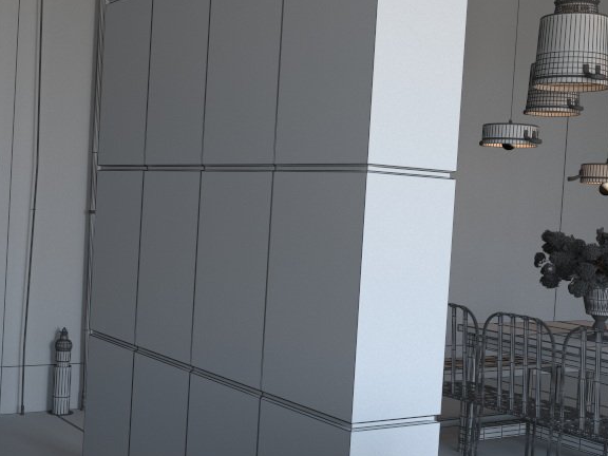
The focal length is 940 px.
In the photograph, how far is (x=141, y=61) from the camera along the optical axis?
13.9 ft

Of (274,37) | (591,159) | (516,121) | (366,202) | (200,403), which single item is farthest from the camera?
(591,159)

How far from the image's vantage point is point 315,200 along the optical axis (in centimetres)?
316

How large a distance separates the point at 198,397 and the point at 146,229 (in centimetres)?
84

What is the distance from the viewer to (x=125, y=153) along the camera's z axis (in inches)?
171

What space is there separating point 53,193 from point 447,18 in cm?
368

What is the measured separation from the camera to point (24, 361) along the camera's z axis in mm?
6039

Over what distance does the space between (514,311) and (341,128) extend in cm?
618

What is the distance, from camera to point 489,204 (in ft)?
28.2

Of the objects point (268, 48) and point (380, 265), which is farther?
point (268, 48)

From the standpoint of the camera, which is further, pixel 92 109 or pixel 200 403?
pixel 92 109

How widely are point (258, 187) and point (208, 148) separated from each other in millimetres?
399

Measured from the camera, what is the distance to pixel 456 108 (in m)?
3.18

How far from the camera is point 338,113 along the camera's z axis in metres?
3.08

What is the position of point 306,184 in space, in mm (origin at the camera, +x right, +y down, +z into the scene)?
(7, -149, 3206)

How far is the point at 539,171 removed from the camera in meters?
8.97

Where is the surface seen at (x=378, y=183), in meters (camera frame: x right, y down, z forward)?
(0.23, -0.14, 2.99)

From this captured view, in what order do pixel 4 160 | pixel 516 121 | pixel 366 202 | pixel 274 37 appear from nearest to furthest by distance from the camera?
pixel 366 202
pixel 274 37
pixel 4 160
pixel 516 121

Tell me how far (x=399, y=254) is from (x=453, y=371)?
7.90 ft

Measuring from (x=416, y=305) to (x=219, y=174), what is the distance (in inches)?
39.4

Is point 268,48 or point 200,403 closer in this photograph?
point 268,48

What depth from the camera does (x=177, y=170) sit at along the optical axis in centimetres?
394

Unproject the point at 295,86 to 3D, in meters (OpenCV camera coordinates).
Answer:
(-0.03, -0.49, 3.28)
